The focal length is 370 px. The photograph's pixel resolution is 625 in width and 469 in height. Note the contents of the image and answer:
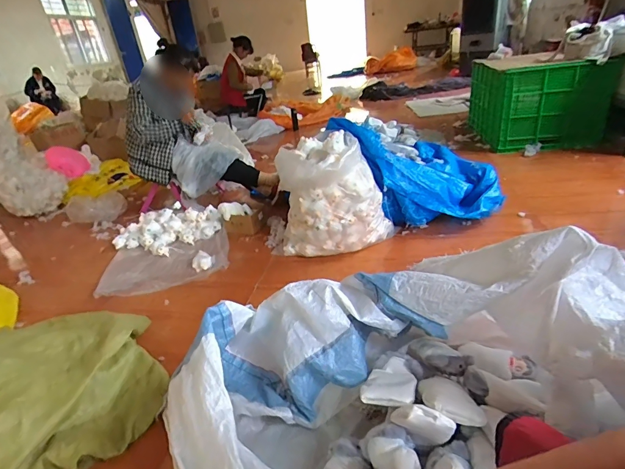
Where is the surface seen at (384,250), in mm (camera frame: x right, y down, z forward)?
(304, 68, 1549)

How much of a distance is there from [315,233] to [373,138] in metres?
0.481

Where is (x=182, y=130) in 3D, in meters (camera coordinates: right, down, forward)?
(-0.688, -0.548, 1.939)

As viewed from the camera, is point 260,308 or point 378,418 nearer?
point 378,418

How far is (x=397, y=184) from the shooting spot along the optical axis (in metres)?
1.583

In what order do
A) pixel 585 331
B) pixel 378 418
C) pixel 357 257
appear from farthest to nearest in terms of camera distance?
1. pixel 357 257
2. pixel 378 418
3. pixel 585 331

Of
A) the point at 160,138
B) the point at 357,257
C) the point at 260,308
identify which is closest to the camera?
the point at 260,308

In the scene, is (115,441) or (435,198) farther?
(435,198)

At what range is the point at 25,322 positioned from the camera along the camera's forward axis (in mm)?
1414

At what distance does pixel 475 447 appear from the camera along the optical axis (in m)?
0.681

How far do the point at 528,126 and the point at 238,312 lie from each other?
2.319 meters

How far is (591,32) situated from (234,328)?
2568mm

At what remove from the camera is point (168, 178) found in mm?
1983

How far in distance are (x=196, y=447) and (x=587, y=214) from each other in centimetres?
174.9

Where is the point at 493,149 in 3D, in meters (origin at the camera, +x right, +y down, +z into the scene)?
(1.232, -0.575, 2.490)

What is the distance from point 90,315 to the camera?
118.7cm

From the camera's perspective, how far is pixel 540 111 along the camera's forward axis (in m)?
2.290

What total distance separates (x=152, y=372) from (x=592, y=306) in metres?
1.036

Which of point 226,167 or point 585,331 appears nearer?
point 585,331

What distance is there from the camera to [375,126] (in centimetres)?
279.5

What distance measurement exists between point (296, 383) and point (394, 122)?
7.816 ft

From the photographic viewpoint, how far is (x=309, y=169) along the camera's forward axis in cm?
137.6

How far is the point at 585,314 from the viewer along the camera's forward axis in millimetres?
632
